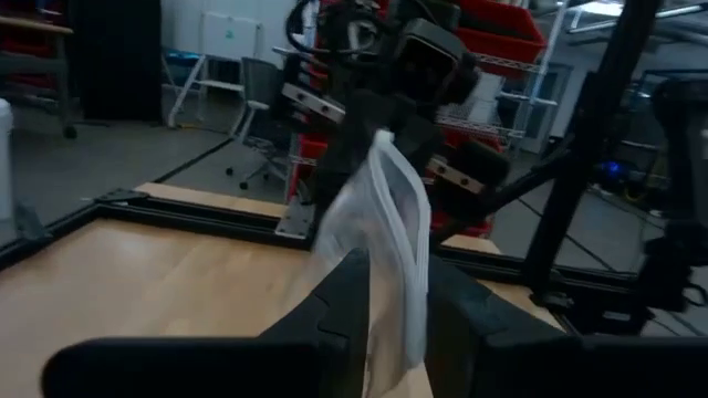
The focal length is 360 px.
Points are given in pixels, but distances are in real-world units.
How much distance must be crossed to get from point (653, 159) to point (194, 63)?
19.325 feet

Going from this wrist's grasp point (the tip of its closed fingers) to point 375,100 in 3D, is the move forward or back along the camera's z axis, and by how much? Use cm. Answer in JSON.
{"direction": "forward", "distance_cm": 15.0}

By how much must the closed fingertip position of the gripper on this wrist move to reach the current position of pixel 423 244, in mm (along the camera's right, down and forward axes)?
(8, -7, -12)

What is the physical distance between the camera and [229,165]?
339.8cm

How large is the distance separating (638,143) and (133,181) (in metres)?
5.603

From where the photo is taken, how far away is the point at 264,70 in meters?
3.111

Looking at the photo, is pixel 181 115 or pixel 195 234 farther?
pixel 181 115

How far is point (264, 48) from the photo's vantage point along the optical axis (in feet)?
14.750

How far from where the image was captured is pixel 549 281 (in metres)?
0.604

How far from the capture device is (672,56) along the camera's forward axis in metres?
4.138

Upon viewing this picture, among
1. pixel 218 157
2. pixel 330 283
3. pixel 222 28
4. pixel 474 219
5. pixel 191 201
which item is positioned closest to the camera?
pixel 330 283

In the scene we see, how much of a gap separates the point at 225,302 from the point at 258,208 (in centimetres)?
29.6

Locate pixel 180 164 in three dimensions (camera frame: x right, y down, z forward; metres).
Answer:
(-1.574, -0.340, 3.197)

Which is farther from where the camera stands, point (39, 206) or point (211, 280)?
point (39, 206)

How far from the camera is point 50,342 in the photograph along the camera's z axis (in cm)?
33.2

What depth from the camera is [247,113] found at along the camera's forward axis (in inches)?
117.92

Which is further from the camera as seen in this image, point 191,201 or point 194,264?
point 191,201

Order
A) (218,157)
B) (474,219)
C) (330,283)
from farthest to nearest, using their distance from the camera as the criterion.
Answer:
(218,157) → (474,219) → (330,283)

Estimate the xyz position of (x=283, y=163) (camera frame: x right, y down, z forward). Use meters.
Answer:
(-0.630, -0.338, 3.110)

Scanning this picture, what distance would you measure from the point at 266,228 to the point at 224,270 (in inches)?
4.72

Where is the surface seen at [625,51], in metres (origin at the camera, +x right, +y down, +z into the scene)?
(0.364, -0.204, 0.479)

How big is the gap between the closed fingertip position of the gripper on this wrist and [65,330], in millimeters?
396

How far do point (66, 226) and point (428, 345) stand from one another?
0.596 metres

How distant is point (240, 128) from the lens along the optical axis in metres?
3.037

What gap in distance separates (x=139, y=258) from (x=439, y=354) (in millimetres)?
513

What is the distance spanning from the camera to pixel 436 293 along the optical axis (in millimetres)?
78

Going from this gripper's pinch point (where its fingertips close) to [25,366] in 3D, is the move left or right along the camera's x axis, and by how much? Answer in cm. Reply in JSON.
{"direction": "left", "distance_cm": 29.4}
